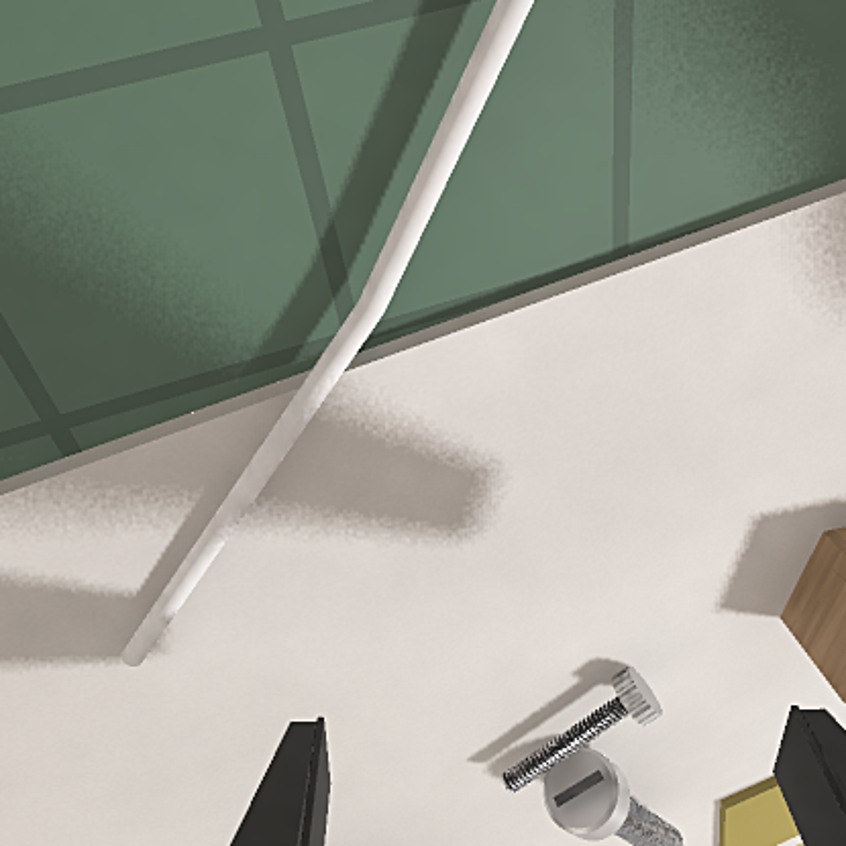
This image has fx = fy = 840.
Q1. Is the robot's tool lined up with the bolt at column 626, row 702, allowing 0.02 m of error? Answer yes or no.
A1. no

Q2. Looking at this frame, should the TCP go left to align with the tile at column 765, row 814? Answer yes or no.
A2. no

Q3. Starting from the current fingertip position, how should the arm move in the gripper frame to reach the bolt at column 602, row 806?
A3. 0.020 m to the right, 0.065 m down and 0.035 m forward to reach the bolt at column 602, row 806.

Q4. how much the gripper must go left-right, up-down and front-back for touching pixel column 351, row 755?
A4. Move 0.036 m to the left, 0.040 m down and 0.031 m forward.

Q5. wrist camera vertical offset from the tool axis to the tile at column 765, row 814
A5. 0.139 m down.

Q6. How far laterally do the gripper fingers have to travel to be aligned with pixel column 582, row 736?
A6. Around 0.014 m to the right.

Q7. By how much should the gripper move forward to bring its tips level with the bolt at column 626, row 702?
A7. Something like 0.038 m.

